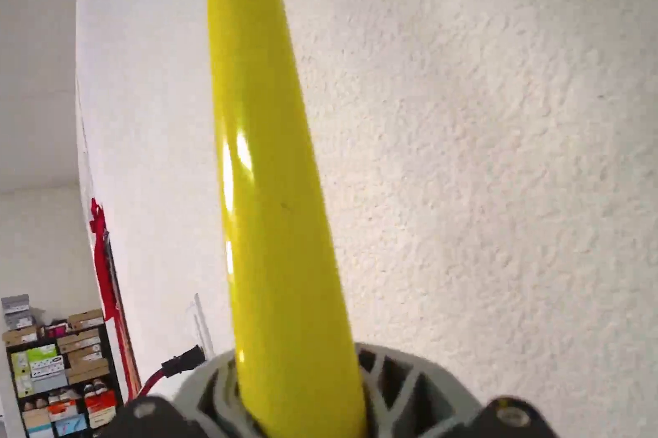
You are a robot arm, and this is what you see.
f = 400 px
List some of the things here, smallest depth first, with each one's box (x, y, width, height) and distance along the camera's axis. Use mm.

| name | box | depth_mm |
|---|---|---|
| cardboard shoe box | [47, 400, 32, 22] | 2557 |
| cardboard shoe box | [54, 415, 35, 21] | 2575 |
| cardboard shoe box | [31, 370, 38, 24] | 2623 |
| cardboard shoe box | [2, 325, 36, 22] | 2661 |
| cardboard shoe box | [85, 390, 32, 38] | 2676 |
| cardboard shoe box | [66, 359, 44, 26] | 2727 |
| cardboard shoe box | [67, 345, 37, 23] | 2728 |
| cardboard shoe box | [57, 328, 43, 26] | 2735 |
| cardboard shoe box | [68, 309, 36, 22] | 2916 |

